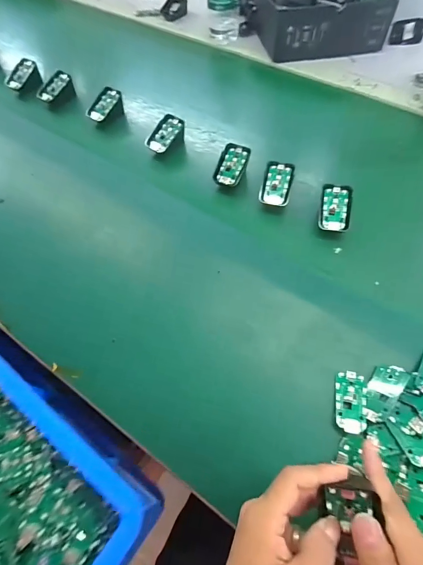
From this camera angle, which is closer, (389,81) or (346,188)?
(346,188)

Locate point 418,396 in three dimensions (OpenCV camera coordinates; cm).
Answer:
(21.5, 11.9, 34.3)

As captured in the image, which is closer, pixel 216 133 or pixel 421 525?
pixel 421 525

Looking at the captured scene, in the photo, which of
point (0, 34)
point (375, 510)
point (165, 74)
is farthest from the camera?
point (0, 34)

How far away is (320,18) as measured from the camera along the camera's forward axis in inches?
24.95

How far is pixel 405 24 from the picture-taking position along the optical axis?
70.6cm

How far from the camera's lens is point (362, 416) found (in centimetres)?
34.8

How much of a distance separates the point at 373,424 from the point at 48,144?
69.1 cm

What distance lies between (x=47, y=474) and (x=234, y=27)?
88.8 centimetres

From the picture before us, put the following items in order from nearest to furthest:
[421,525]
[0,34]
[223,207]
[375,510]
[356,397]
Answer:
[375,510], [421,525], [356,397], [223,207], [0,34]

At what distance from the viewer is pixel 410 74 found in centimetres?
63.9

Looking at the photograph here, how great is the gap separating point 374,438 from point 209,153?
478 mm

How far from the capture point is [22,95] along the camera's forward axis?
27.44 inches

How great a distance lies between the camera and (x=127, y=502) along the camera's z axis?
0.311m

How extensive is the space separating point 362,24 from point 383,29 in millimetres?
46

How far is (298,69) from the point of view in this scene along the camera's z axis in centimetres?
68.1

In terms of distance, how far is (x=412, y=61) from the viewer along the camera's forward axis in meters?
0.667

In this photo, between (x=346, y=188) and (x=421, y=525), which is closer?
(x=421, y=525)

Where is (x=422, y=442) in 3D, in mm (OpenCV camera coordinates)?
(205, 156, 319)

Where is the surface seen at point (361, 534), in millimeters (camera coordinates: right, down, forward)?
(105, 176, 230)

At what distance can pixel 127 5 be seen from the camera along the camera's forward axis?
86.7 cm

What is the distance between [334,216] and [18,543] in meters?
0.563

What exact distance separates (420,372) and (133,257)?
1.289 ft
